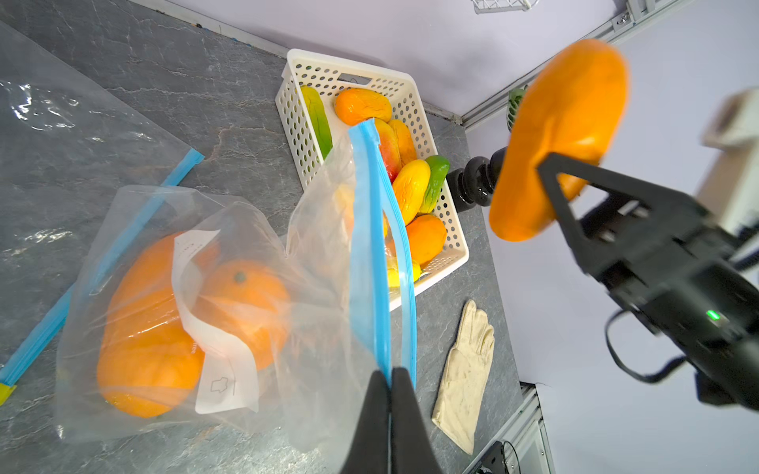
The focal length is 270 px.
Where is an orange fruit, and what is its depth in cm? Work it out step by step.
Location: (359, 104)
Edges: (334, 108), (390, 103)
Size in pixels = √((390 − 334)² + (108 − 103)²) = 56 px
Actual size ≈ 9.8 cm
Depth = focal length × actual size ÷ size in pixels = 270 × 9.8 ÷ 56 = 47.2 cm
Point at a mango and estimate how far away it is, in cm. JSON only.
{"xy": [399, 127], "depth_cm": 49.2}
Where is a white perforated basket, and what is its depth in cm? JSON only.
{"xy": [330, 74], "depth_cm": 39.4}
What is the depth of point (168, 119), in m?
0.310
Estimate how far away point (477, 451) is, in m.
0.529
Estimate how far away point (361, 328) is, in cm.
9.2
